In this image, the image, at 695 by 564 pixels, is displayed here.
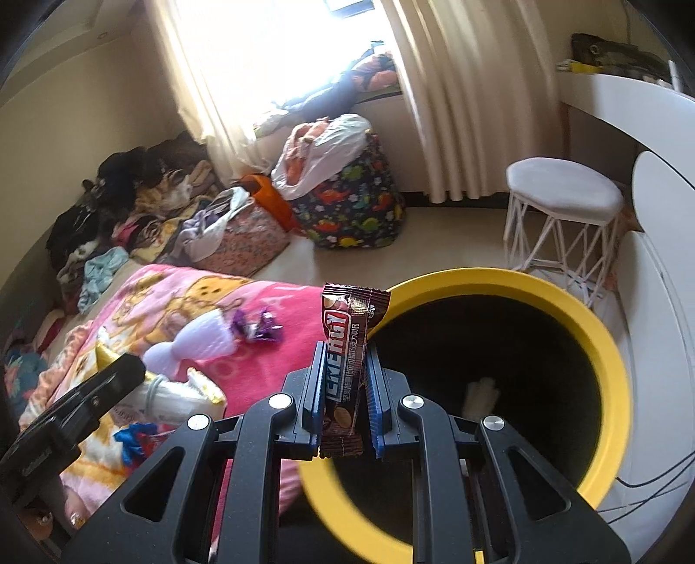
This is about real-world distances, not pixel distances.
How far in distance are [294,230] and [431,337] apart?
1.513 meters

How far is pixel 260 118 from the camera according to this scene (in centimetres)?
146.5

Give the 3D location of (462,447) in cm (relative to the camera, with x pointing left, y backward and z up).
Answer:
(-3.5, -6.3, -4.9)

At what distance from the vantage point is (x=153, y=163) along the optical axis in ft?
4.024

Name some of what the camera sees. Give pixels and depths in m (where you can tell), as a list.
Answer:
- yellow bin (604, 346)
- candy bar (348, 359): 0.108 m

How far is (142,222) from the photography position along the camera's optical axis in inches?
51.83

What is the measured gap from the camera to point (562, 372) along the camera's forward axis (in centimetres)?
18.5

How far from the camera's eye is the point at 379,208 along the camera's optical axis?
1.145m

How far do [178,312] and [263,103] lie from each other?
1.767 m

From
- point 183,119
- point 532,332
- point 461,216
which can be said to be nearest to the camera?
point 532,332

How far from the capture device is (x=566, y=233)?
0.879 meters

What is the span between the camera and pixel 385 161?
3.832 feet

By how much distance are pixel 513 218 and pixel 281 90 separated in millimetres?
1643

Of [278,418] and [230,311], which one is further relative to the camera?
[230,311]

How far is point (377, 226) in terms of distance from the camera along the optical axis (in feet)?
3.883

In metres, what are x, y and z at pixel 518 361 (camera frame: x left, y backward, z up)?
(-0.190, -0.240, -0.084)

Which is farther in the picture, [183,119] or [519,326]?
[183,119]

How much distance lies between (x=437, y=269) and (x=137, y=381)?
1.056m
